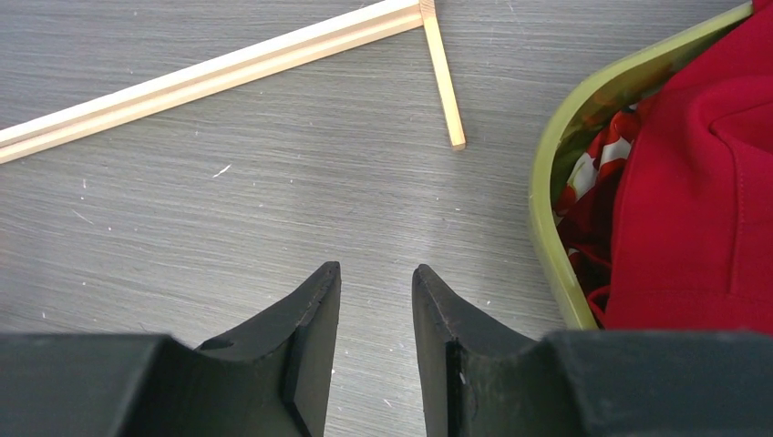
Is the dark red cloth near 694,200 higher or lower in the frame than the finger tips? higher
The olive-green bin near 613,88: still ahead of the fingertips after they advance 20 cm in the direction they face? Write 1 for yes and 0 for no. 0
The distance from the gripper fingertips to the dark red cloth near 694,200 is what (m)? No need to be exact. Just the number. 0.14
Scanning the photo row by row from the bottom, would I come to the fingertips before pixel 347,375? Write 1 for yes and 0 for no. 0
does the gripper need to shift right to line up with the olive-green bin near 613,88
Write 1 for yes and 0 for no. 1
